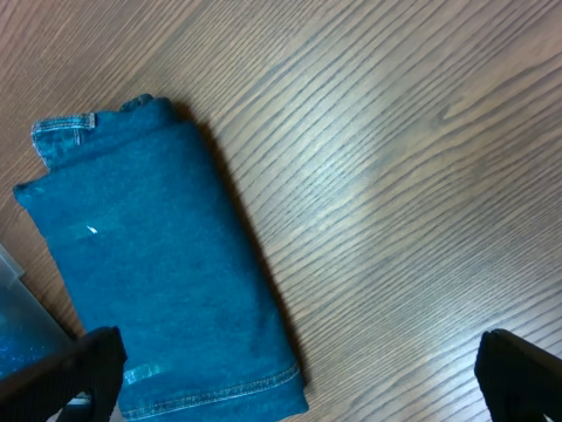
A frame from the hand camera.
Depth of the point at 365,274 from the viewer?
about 0.338 metres
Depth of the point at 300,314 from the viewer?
about 0.363 metres
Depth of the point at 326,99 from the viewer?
about 0.318 metres
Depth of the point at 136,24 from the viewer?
about 0.351 metres
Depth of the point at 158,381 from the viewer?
about 0.361 metres
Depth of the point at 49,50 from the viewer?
about 0.381 metres
